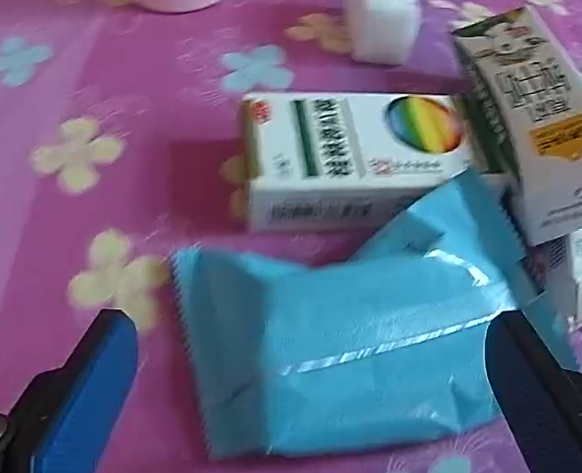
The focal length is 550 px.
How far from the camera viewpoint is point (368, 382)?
15.8 centimetres

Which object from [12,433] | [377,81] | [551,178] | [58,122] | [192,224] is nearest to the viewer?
[12,433]

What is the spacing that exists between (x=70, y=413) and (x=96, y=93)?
7.70 inches

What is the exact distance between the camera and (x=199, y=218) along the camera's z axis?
0.691 ft

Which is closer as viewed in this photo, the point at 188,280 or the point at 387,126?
the point at 188,280

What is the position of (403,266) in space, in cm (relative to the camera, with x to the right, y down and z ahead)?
(3.5, 1.0, 17.0)

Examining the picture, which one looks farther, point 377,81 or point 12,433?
point 377,81

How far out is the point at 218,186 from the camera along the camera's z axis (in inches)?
8.68

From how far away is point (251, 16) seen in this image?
11.47 inches

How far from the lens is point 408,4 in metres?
0.254

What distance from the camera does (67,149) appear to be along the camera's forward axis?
0.727ft

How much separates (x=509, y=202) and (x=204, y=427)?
0.459ft

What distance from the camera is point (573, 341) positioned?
0.197 meters

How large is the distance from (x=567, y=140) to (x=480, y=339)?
0.273ft

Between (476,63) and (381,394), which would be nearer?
(381,394)

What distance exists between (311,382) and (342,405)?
0.012 metres

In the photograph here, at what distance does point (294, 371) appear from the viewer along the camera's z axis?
153 mm

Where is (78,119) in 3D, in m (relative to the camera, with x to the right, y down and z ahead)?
(-0.098, -0.052, 0.232)

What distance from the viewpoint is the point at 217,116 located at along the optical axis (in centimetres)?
24.3

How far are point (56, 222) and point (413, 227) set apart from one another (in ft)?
0.444

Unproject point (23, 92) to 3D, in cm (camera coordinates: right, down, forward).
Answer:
(-13.2, -6.7, 23.8)

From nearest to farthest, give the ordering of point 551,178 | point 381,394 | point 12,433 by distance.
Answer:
point 12,433 → point 381,394 → point 551,178

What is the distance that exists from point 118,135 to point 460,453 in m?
0.188
